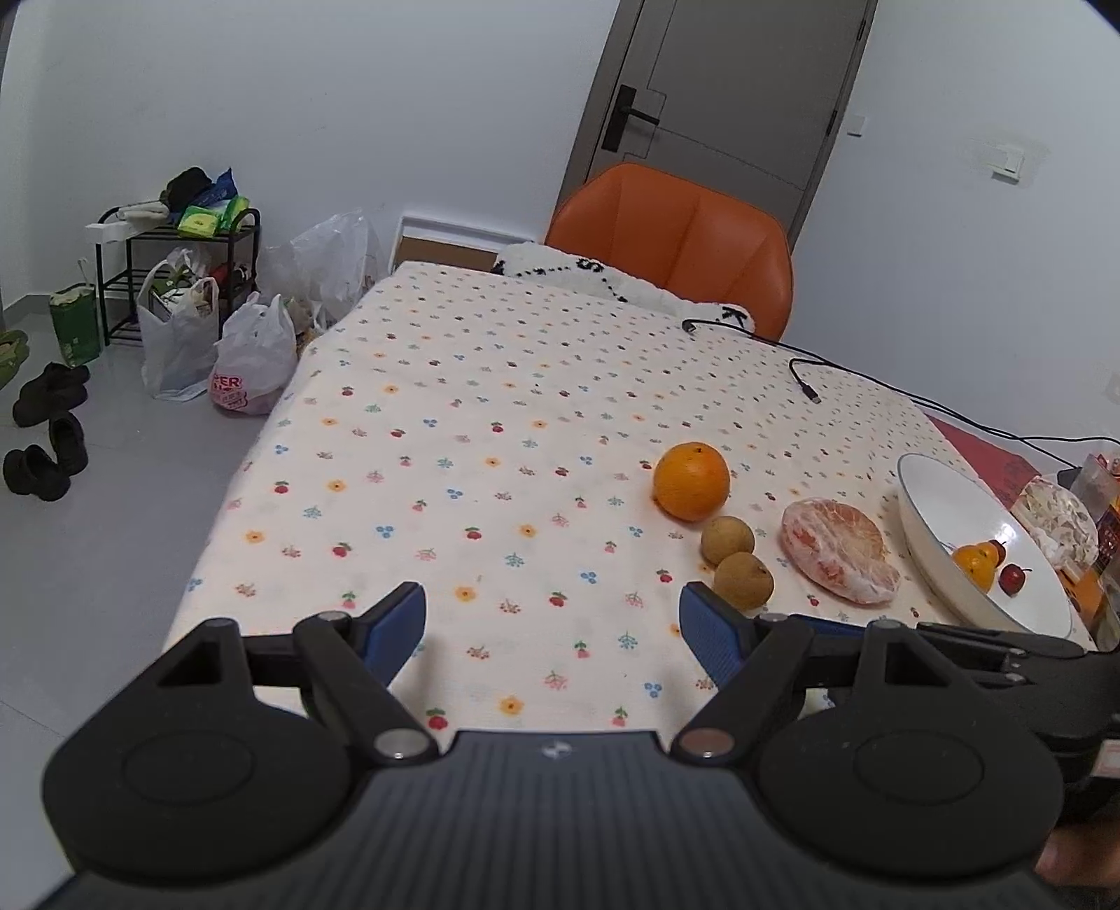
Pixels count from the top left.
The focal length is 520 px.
Input: Would you say the orange at (690,475) is narrower than 2 cm? (yes/no)
Output: No.
Input: quick one: does the orange at (690,475) move right or left to get to the bowl at (946,513)?
Output: Right.
